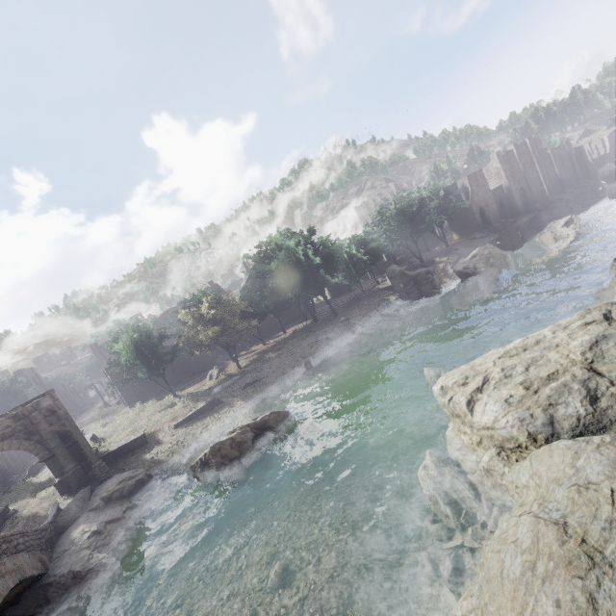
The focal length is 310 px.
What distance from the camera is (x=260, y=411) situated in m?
22.9

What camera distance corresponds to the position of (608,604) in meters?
4.35

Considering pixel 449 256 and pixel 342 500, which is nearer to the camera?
pixel 342 500

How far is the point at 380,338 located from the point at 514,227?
40.7 meters

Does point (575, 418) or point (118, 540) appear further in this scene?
point (118, 540)

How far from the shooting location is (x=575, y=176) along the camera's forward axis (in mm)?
64312

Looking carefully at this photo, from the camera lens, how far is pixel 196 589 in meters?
10.8

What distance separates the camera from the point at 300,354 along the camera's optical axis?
30.2m

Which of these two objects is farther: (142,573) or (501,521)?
(142,573)

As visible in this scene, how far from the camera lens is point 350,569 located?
9.31 metres

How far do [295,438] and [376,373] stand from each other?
7536 millimetres

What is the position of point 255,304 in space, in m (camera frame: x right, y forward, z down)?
(-6.23, 36.56, -0.40)

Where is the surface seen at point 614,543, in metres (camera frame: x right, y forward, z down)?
(4.91, 4.94, 3.77)

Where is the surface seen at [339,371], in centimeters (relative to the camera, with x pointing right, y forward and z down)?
(252, 2483, 508)

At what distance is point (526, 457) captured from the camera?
8195 millimetres

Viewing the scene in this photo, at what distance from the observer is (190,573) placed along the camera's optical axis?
38.7 feet

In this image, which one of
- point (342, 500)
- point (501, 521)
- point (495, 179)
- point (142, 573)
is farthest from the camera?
point (495, 179)

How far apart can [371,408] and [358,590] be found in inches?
380

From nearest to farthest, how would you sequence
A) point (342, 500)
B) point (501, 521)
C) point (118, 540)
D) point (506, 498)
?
point (501, 521), point (506, 498), point (342, 500), point (118, 540)

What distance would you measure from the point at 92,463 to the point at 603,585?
24.1m

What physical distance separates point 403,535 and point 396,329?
20.3m

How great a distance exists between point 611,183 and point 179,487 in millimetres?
78543

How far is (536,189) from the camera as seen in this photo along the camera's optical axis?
6059 centimetres
